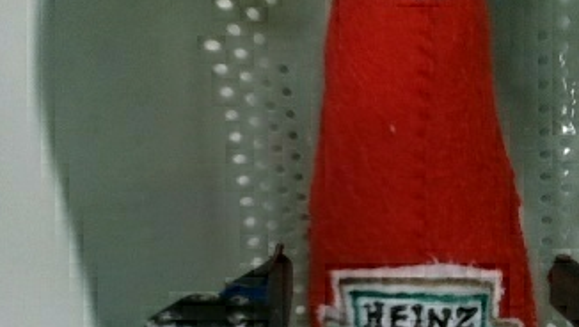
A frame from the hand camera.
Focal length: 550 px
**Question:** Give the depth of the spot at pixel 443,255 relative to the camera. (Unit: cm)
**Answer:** roughly 15.8 cm

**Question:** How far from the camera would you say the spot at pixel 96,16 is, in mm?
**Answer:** roughly 188 mm

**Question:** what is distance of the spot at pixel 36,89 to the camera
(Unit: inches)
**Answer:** roughly 7.4 in

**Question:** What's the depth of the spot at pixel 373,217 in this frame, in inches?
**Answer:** roughly 6.3 in

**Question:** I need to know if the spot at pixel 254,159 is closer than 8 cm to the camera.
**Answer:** no

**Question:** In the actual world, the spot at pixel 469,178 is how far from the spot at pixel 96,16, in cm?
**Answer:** roughly 13.2 cm

